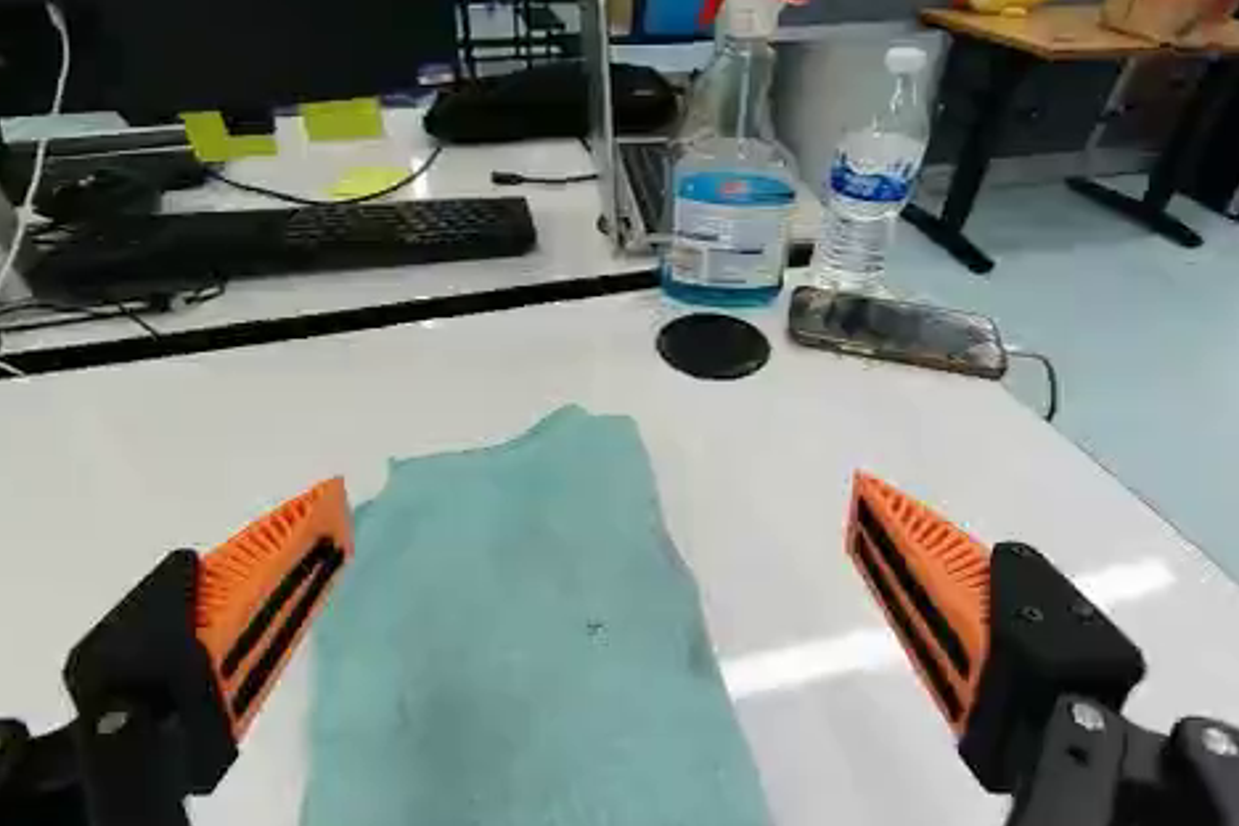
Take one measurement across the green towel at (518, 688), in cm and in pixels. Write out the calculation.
Real size ~ 17.8 cm
Edges: (311, 758), (703, 627)
Size in the image = sqrt((703 - 311)**2 + (758 - 627)**2) = 413 px
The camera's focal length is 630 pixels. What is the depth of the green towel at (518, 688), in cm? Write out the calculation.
Distance from the camera = focal length * real size / size in the image = 630 * 17.8 / 413 = 27.2 cm
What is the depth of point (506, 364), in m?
0.492
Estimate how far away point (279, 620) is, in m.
0.144
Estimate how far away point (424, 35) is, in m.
0.580
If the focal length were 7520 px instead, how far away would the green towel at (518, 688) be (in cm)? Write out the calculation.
Distance from the camera = focal length * real size / size in the image = 7520 * 17.8 / 413 = 324.1 cm
